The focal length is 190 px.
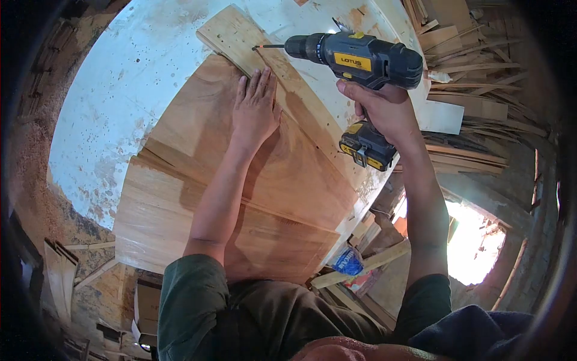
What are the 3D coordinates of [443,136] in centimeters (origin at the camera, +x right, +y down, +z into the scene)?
(192.2, -53.7, 164.3)

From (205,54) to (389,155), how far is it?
412mm

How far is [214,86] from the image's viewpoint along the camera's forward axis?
319mm

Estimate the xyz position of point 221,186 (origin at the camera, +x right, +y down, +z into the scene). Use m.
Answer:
(-0.125, 0.013, 0.327)

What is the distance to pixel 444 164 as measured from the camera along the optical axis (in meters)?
1.610

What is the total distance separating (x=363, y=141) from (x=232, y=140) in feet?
0.766

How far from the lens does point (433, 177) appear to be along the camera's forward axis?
215mm

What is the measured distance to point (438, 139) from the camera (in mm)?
1608

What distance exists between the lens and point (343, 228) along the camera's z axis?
826mm

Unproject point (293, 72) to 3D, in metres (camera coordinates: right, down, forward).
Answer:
(0.012, -0.266, 0.405)

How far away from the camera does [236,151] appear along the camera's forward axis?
0.324m

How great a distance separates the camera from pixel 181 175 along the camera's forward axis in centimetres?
33.2

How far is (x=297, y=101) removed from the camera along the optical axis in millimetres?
437

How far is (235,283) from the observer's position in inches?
20.16

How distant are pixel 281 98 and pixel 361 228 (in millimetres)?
1806

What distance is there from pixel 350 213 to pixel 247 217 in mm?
529
